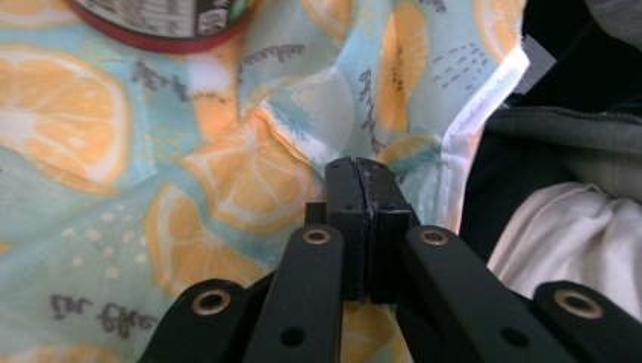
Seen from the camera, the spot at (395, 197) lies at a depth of 8.6 centimeters.
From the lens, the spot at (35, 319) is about 7.5 centimeters away.
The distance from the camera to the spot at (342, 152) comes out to 11.9 centimeters.
